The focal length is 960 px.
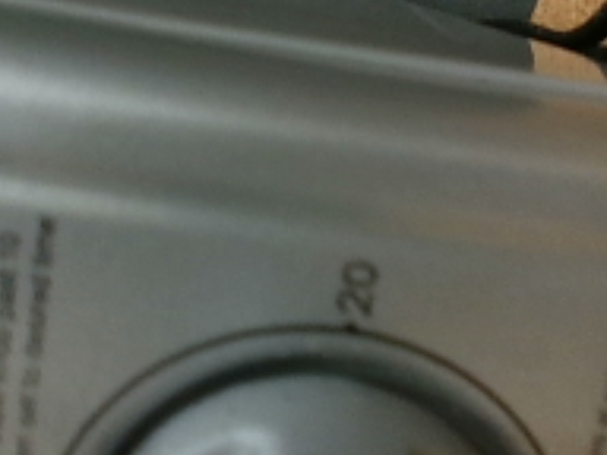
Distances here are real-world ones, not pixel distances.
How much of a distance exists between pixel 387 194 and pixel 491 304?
1.2 centimetres

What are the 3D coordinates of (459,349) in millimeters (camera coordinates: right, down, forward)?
(12, 9, 74)

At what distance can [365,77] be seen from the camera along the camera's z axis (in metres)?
0.075

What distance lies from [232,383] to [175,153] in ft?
0.062

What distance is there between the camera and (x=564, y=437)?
77mm

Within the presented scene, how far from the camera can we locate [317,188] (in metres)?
0.070

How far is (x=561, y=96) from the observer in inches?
3.15

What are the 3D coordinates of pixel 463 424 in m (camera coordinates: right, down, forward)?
(0.012, 0.015, 0.076)

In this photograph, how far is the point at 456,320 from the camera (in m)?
0.074

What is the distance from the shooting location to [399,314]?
0.241 ft

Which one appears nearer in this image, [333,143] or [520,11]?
[333,143]

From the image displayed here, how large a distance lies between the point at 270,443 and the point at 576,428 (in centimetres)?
2.5

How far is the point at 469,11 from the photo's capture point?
0.351 metres

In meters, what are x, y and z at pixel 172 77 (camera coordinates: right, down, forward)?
(-0.010, -0.011, 0.070)

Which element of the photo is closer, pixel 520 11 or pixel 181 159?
pixel 181 159

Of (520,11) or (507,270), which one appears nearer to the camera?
(507,270)

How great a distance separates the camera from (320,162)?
0.230ft

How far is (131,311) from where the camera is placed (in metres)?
0.072

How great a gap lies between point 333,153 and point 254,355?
0.017 meters
